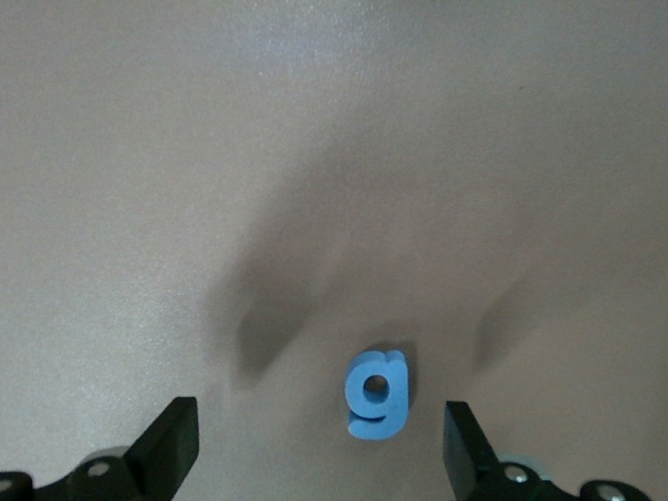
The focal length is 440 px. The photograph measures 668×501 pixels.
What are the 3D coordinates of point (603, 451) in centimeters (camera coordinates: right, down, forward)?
(11.0, 8.2, 17.5)

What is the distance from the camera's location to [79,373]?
0.171 m

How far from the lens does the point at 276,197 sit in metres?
0.158

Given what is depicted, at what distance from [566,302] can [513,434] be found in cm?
5.7

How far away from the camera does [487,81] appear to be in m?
0.149

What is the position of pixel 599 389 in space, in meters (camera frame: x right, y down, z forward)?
(0.105, 0.055, 0.170)

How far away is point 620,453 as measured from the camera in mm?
175

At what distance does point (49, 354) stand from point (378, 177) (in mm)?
140

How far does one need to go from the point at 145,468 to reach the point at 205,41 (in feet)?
0.428

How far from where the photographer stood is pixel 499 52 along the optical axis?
14.8 cm

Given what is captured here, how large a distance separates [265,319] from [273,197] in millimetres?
46

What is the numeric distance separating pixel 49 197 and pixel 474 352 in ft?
0.540

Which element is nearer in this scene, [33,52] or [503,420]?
[33,52]

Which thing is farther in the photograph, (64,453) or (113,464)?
(64,453)

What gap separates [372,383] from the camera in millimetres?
168

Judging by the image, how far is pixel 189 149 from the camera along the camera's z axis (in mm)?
155

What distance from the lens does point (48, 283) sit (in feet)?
0.539

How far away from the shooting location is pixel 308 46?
14.8 centimetres

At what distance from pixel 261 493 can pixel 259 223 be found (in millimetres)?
111

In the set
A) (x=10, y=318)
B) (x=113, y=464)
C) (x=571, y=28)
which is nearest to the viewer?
(x=113, y=464)

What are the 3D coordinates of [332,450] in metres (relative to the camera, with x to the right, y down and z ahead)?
(-0.001, 0.080, 0.176)

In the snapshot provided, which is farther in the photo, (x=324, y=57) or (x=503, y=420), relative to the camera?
(x=503, y=420)

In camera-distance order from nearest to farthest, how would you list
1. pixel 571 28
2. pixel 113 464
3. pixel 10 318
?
pixel 113 464, pixel 571 28, pixel 10 318
